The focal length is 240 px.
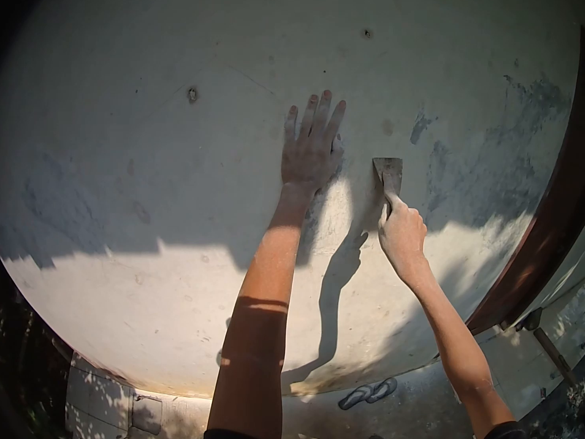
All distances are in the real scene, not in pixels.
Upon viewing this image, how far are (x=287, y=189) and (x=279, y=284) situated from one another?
0.578 ft

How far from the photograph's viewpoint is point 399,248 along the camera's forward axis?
0.326m

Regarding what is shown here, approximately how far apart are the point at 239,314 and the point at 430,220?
48.5 cm

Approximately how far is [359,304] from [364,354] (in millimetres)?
457

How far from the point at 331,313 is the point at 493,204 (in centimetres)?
57.6

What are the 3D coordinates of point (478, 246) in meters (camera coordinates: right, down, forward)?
(0.564, 0.080, 0.585)

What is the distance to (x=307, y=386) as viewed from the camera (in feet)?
3.869

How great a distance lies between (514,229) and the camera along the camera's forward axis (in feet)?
1.845

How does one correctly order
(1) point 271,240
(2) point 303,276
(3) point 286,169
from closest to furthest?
(1) point 271,240
(3) point 286,169
(2) point 303,276

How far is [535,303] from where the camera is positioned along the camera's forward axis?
115.0cm

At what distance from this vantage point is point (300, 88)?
13.09 inches

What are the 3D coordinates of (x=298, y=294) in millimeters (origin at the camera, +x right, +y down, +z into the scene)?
(12, 195, 615)

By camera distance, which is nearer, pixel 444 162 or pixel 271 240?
pixel 271 240

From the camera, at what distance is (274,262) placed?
27.2 cm

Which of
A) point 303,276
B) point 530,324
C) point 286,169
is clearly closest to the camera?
point 286,169

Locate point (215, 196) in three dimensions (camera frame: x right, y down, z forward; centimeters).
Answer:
(-14.2, -4.2, 43.0)

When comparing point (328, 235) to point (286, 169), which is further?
point (328, 235)

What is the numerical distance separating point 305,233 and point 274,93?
0.914 feet

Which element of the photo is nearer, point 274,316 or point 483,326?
point 274,316

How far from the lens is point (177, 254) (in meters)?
0.507

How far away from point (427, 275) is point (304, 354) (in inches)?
28.23

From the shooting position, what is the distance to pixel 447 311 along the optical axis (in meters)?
0.285

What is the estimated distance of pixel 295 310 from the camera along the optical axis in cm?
65.5
